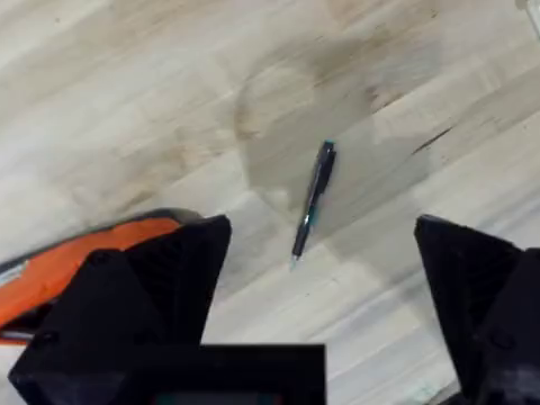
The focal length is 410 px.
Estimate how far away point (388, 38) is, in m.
0.432
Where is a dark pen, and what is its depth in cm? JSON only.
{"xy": [327, 153], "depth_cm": 43.3}
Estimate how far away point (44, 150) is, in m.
0.419
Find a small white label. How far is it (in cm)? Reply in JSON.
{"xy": [12, 273], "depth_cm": 38.8}
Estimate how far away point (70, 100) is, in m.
0.415
